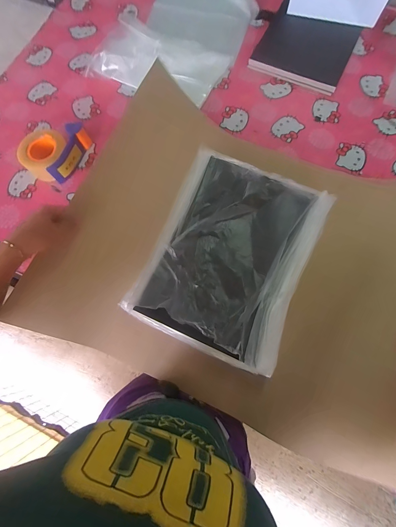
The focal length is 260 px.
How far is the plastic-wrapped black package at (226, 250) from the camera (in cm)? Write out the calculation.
Opposite edges: (256, 166), (191, 347)
Real span: about 38.0 cm
Span in the image = sqrt((256 - 191)^2 + (347 - 166)^2) = 192 px
Distance from the camera = focal length * real span / span in the image = 260 * 38.0 / 192 = 51.5 cm
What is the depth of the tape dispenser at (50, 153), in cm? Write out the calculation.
Opposite edges: (17, 147), (90, 147)
Real span: about 18.1 cm
Span in the image = 90 - 17 = 73 px
Distance from the camera = focal length * real span / span in the image = 260 * 18.1 / 73 = 64.5 cm
